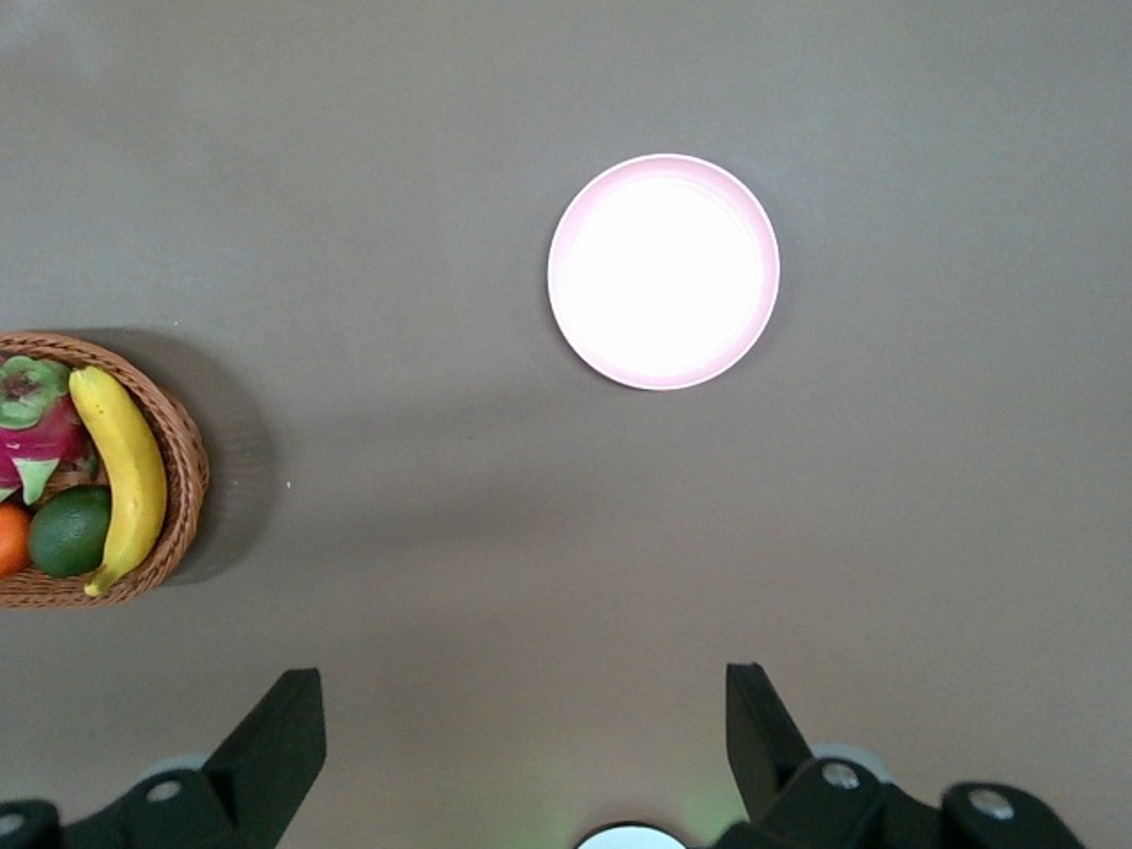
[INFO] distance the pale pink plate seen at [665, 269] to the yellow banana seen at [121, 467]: 485 mm
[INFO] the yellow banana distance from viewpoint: 562 mm
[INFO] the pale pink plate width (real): 197 mm
